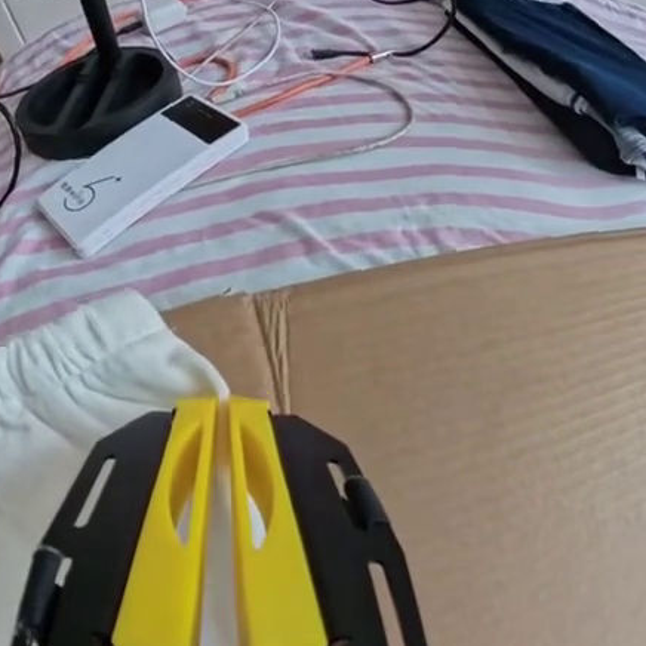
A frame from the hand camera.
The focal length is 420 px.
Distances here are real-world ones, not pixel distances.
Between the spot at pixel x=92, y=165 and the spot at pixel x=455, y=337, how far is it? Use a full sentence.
Taking depth into account, the spot at pixel x=455, y=337 and the spot at pixel x=92, y=165 are 512 millimetres apart.

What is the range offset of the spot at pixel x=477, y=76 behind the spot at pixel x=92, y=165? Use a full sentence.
With the spot at pixel x=92, y=165 set to zero depth, the spot at pixel x=477, y=76 sits at 174 millimetres.

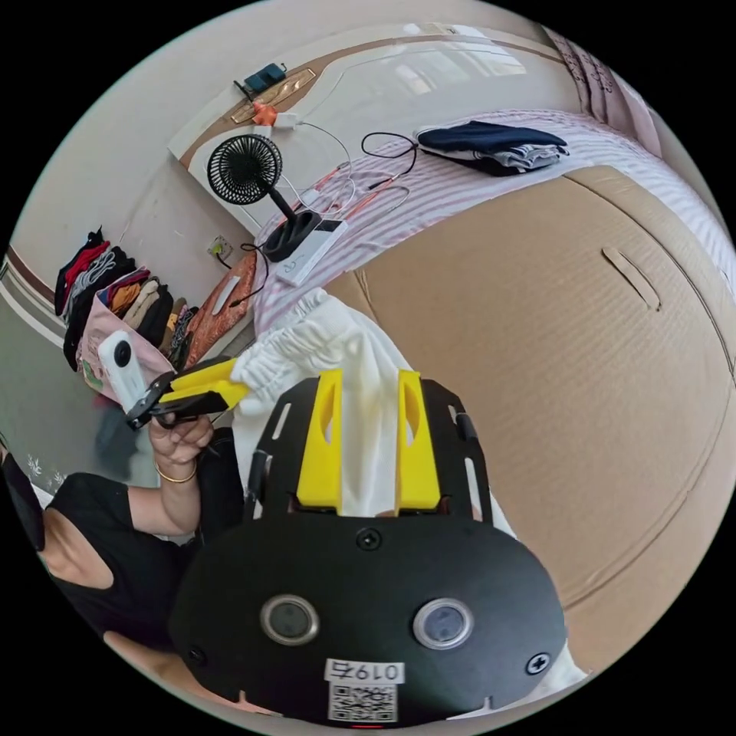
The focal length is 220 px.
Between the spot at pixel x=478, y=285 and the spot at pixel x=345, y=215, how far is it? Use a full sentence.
Taking depth into account, the spot at pixel x=345, y=215 and the spot at pixel x=478, y=285 are 633 millimetres apart.

